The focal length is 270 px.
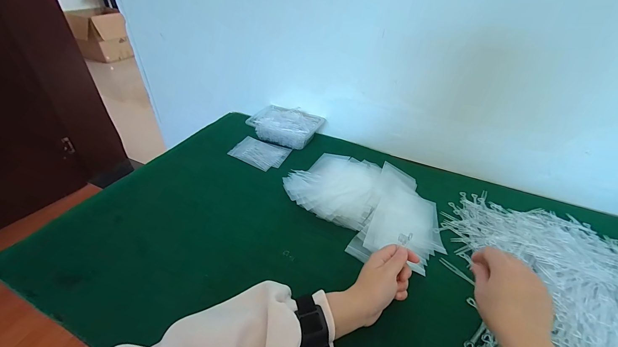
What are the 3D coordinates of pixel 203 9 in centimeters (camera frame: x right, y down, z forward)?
(-36.2, -56.0, 93.5)

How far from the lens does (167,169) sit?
0.60m

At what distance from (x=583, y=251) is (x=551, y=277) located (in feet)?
0.35

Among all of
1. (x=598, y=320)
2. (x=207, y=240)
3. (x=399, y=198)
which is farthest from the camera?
(x=207, y=240)

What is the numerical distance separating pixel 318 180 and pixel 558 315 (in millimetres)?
407

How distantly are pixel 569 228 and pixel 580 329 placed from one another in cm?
23.1

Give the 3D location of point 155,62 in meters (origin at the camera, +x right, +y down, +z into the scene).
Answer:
(-0.509, -0.368, 0.905)

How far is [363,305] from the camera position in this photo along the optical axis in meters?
0.34

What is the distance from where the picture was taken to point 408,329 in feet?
1.45

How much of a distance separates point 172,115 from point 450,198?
0.99 m

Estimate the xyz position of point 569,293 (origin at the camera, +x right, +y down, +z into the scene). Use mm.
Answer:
(364, 168, 382)

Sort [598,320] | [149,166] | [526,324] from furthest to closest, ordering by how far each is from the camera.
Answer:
[149,166] > [598,320] > [526,324]

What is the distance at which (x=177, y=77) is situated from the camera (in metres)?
0.98

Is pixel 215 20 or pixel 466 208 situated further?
pixel 215 20

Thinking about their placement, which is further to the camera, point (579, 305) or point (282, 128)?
point (282, 128)

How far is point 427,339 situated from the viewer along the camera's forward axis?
425 millimetres

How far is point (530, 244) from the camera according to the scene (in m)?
0.46

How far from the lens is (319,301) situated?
0.33 m

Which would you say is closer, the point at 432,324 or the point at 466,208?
the point at 432,324

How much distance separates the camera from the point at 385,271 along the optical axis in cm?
35.6

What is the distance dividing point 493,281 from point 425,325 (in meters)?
0.17

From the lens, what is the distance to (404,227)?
1.613 ft

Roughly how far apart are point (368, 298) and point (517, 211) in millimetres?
415
